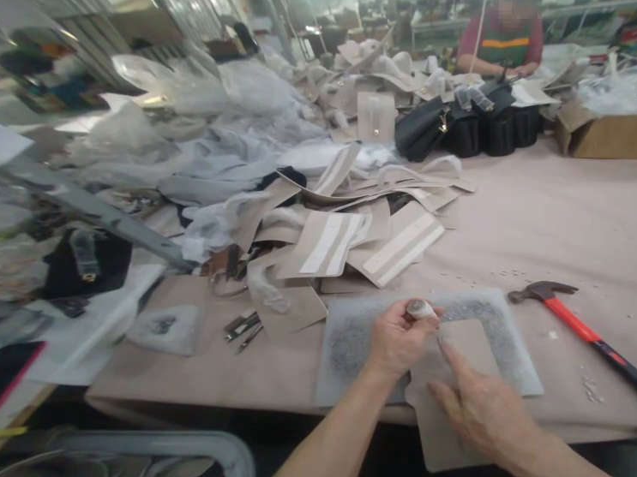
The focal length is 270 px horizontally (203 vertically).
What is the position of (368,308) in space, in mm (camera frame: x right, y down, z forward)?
(86, 161, 452)

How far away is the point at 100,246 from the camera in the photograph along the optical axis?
72.1 cm

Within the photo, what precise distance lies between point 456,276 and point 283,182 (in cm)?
50.1

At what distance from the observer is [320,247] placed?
20.96 inches

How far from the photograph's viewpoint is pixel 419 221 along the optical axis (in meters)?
0.530

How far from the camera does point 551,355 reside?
0.993 feet

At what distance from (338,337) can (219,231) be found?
43.7 centimetres

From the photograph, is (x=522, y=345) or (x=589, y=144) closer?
(x=522, y=345)

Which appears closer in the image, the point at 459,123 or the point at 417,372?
the point at 417,372

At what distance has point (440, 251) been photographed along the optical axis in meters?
0.525

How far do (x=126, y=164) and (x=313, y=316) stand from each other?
89.1 cm

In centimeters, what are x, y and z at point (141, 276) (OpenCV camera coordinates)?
(-34.2, 10.9, 67.0)

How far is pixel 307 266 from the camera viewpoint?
49.0cm

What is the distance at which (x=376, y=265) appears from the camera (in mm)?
491

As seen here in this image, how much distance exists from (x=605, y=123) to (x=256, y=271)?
0.918 meters

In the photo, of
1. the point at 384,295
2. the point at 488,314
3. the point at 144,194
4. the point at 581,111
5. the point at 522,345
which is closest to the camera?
the point at 522,345

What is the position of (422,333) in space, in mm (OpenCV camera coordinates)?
(126, 157, 306)

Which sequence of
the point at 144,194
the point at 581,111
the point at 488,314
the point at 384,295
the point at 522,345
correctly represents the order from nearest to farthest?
the point at 522,345
the point at 488,314
the point at 384,295
the point at 581,111
the point at 144,194

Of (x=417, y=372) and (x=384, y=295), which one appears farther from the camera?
(x=384, y=295)

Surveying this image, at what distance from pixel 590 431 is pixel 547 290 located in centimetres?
24.7

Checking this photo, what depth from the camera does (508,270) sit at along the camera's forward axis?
1.427 feet

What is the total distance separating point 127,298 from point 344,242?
43.9 centimetres

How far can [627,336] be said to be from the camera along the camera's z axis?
0.917 feet
